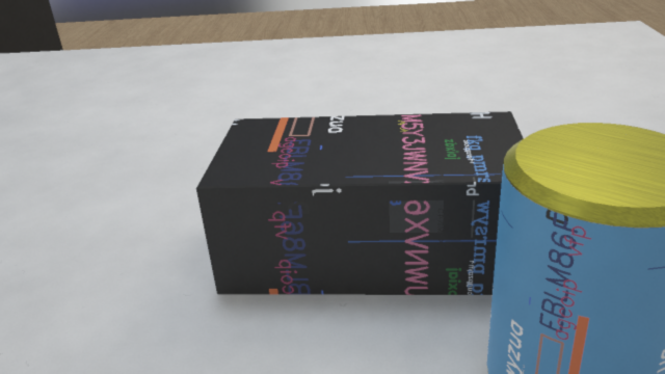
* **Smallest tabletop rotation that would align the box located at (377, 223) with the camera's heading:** 83°
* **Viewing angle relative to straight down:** 61°
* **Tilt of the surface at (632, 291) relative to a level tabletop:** 90°
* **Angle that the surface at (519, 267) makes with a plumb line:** 0°
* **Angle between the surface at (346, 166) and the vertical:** 90°
